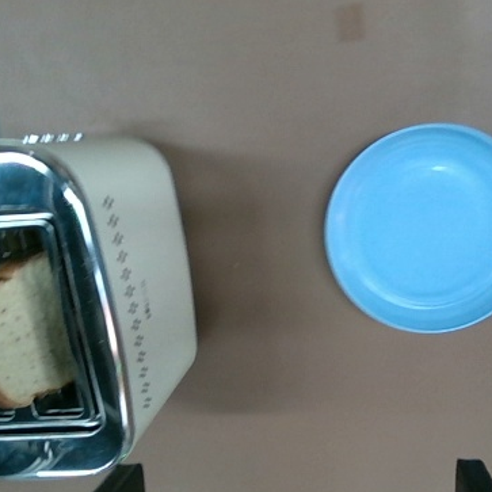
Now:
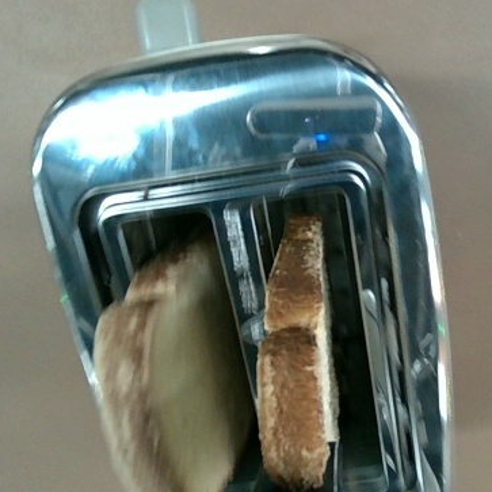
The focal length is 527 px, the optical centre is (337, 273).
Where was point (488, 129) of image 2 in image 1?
[252, 190]
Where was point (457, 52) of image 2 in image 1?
[228, 135]
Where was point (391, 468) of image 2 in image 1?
[84, 406]
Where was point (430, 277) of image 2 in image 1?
[96, 285]
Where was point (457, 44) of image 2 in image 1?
[228, 129]
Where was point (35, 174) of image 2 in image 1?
out of view
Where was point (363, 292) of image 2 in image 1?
[57, 290]
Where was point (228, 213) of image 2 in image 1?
out of view
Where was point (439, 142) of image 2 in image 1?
[218, 197]
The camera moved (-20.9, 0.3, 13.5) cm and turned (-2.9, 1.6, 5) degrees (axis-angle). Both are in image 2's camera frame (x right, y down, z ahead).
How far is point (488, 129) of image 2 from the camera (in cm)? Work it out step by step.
Match in image 1: (252, 190)
Lens distortion: small
Corrected for the turn = (252, 190) rotated by (2.9, -1.6, -5) degrees = (228, 170)
Parallax in x = 228 - 488 = -260 px
Pixels from centre = 228 - 337 = -109 px
Depth = (focal length × move right - pixels from centre × move ahead) / parallax = (527 × (-20.9) - (-109) × 13.5) / (-260) = (-11014.3 - (-1471.5)) / (-260) = -9542.8 / (-260) = 36.7 cm
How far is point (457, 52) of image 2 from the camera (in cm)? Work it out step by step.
Match in image 1: (228, 135)
Lens distortion: small
Corrected for the turn = (228, 135) rotated by (2.9, -1.6, -5) degrees = (198, 116)
Parallax in x = 198 - 457 = -259 px
Pixels from centre = 198 - 337 = -139 px
Depth = (focal length × move right - pixels from centre × move ahead) / parallax = (527 × (-20.9) - (-139) × 13.5) / (-259) = (-11014.3 - (-1876.5)) / (-259) = -9137.8 / (-259) = 35.3 cm
